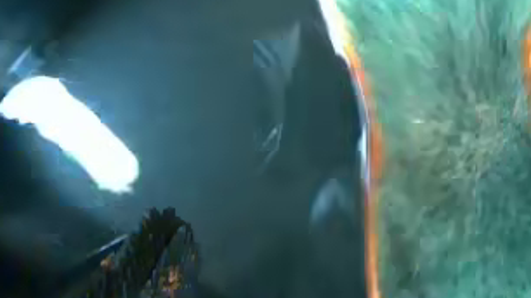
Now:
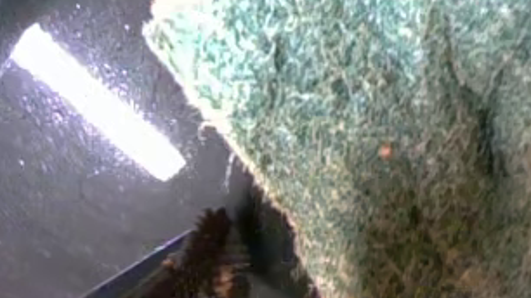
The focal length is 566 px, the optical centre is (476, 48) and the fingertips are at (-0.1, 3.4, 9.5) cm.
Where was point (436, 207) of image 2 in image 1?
[465, 63]
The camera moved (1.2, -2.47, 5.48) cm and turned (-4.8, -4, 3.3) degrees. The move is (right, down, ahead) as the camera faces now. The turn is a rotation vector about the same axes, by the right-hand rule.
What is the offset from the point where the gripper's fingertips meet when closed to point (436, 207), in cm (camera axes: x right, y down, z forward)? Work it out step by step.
Match in image 1: (465, 63)
Lens distortion: small
Corrected for the turn = (465, 63) rotated by (4.8, 4, -3.3) degrees = (504, 15)
Parallax in y = 15 - 207 = -192 px
Pixels from centre = 15 - 48 = -33 px
Depth = (focal length * move down - pixels from centre * move ahead) / parallax = (566 * (-2.47) - (-33) * 5.48) / (-192) = (-1398.02 - (-180.84)) / (-192) = -1217.18 / (-192) = 6.3 cm
Right of the camera = (x - centre x) * depth / focal length = (436 - 476) * 6.3 / 566 = -0.4 cm
Down from the camera = (y - centre y) * depth / focal length = (207 - 48) * 6.3 / 566 = 1.8 cm
Offset = (right, down, depth) - fingertips = (-0.4, 1.8, 6.3) - (-0.1, 3.4, 9.5) = (-0.3, -1.6, -3.2) cm
If I closed now, would that point be between the fingertips? no
